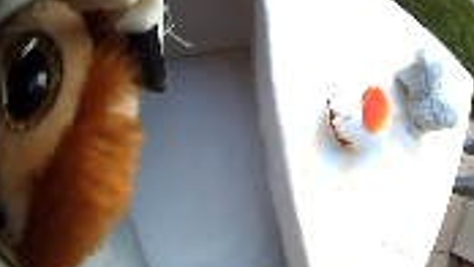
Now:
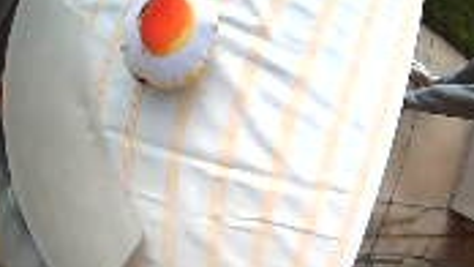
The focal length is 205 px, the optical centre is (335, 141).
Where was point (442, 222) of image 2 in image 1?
[444, 265]
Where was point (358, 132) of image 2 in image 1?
[438, 185]
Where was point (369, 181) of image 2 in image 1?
[439, 217]
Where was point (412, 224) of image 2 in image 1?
hidden
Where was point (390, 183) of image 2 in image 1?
hidden
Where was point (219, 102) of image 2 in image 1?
[374, 160]
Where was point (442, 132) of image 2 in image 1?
hidden
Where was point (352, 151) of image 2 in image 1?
[434, 197]
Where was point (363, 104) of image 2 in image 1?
[442, 168]
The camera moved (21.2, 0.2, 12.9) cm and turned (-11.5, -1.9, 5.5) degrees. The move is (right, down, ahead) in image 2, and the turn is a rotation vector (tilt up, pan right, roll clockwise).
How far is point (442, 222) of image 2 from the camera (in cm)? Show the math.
Match in image 1: (444, 265)
Lens distortion: too large to triangulate
Estimated depth ≈ 150.6 cm
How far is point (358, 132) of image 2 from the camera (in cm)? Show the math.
Match in image 1: (438, 185)
Lens distortion: too large to triangulate
Estimated depth ≈ 28.7 cm
